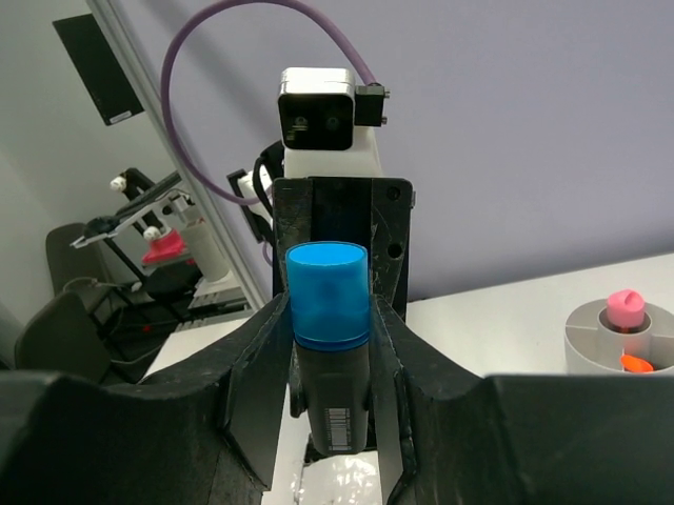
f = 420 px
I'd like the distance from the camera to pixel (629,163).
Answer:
764 millimetres
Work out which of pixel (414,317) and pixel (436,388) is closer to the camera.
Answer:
pixel (436,388)
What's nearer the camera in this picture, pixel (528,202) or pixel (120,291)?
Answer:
pixel (528,202)
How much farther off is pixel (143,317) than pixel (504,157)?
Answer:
2033 millimetres
